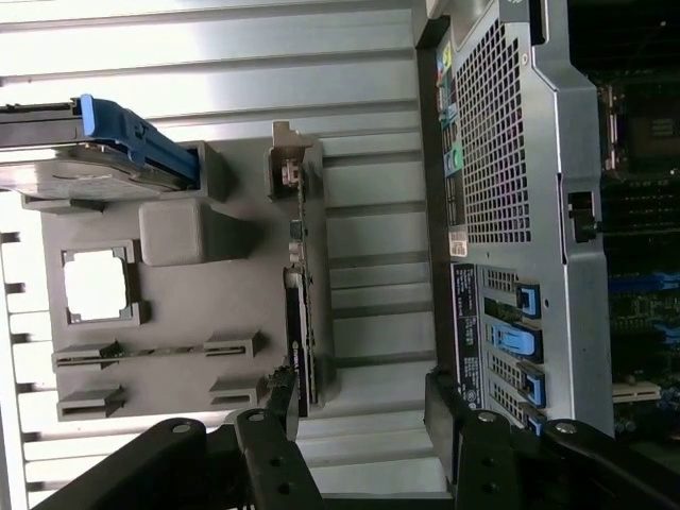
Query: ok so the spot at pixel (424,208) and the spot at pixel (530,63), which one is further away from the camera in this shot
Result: the spot at pixel (424,208)
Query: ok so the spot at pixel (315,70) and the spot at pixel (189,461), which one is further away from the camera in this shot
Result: the spot at pixel (315,70)
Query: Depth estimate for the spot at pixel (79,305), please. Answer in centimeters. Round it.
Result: approximately 30 cm
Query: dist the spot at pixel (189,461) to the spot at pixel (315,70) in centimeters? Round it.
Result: approximately 30 cm
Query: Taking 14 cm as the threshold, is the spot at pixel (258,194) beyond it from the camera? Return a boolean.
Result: true
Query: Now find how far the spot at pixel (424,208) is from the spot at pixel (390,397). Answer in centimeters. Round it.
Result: approximately 15 cm
